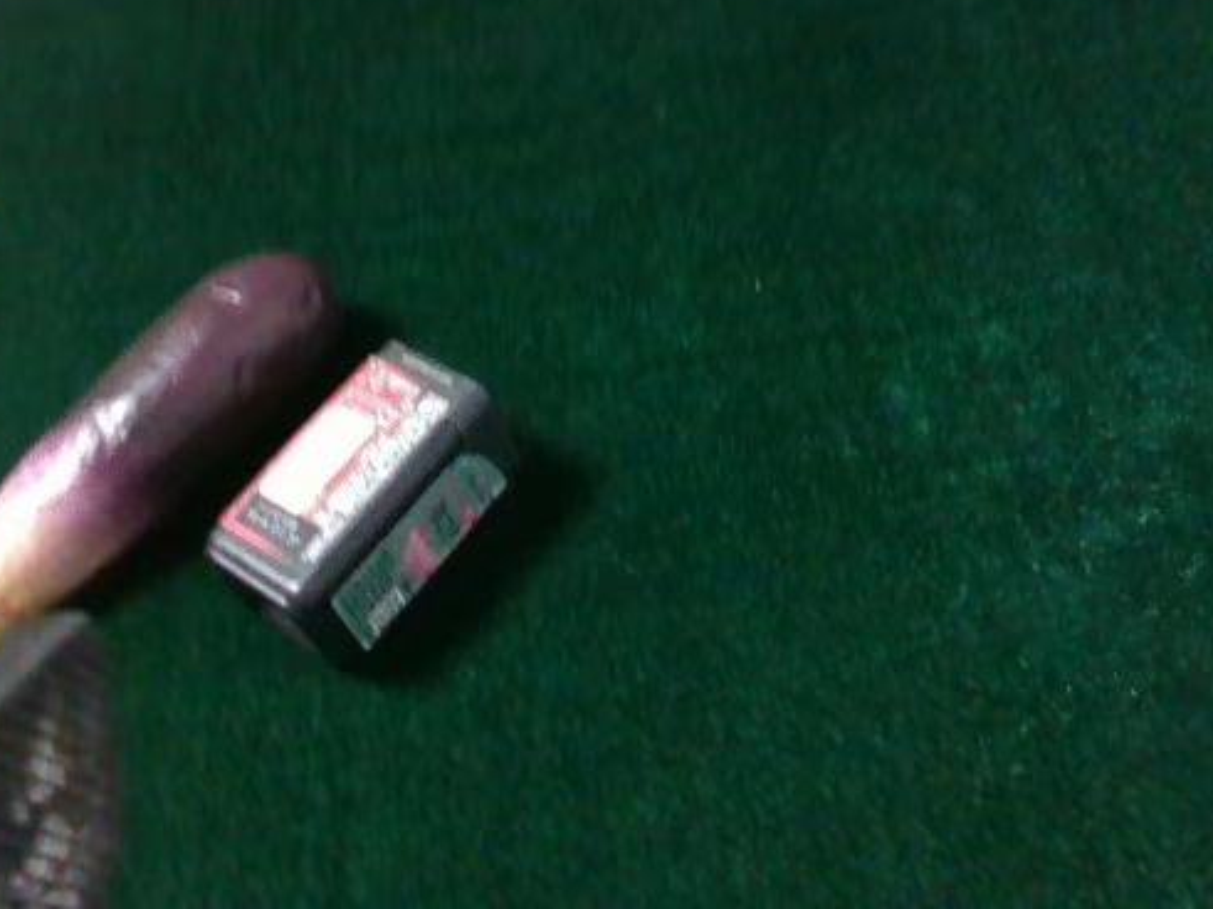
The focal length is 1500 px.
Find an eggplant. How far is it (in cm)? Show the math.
Pixel: (245, 339)
Edge pixels: (42, 438), (136, 537)
Span in the image = sqrt((136 - 42)**2 + (537 - 438)**2) = 137 px
Actual span ~ 3.8 cm
Depth = focal length * actual span / span in the image = 1500 * 3.8 / 137 = 41.6 cm
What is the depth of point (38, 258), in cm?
52.2
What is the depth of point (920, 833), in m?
0.379
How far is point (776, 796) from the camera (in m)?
0.388
